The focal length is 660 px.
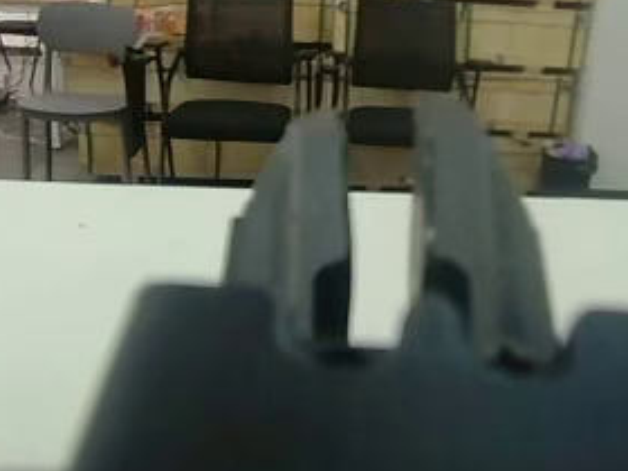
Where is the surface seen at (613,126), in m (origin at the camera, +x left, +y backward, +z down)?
(-1.203, -2.536, -0.435)

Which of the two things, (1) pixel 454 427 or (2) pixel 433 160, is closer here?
(1) pixel 454 427

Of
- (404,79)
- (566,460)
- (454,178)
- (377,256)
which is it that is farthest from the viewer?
(404,79)

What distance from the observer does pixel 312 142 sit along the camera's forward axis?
0.09 meters

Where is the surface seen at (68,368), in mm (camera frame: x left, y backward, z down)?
(129, -374, 70)

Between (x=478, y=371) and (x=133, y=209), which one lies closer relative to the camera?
(x=478, y=371)

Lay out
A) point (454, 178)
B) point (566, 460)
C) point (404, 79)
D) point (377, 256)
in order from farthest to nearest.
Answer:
1. point (404, 79)
2. point (377, 256)
3. point (454, 178)
4. point (566, 460)

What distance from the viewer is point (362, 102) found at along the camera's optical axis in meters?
2.71

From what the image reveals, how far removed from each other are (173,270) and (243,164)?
2415 mm

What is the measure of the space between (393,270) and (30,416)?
274 millimetres

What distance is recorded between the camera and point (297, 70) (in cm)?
262.4

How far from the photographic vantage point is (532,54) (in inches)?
101.83

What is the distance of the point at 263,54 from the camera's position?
98.79 inches

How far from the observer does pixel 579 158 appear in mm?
2546

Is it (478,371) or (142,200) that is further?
(142,200)

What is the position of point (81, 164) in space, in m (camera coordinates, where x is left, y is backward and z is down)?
(0.984, -2.918, -0.307)

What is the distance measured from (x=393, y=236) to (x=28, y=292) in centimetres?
30.4

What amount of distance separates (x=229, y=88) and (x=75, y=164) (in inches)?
31.14

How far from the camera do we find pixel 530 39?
8.418 ft

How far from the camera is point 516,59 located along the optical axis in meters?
2.61

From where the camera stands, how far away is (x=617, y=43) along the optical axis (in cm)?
242.1

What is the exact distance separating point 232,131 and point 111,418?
7.432 ft
